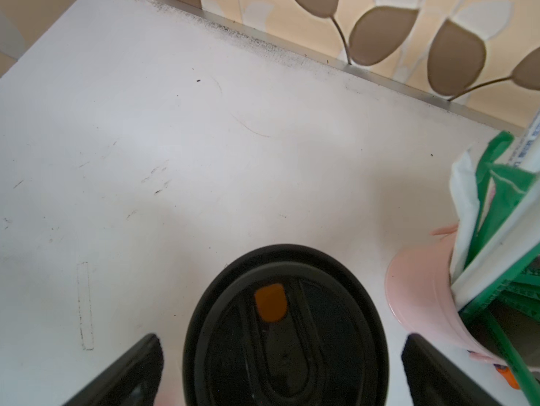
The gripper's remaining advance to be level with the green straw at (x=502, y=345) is 4.3 centimetres.
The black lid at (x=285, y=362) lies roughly 0.7 centimetres from the fingertips.
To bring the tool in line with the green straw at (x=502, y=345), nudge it right.
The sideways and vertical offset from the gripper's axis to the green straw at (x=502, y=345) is 14.1 centimetres right and 5.5 centimetres down.
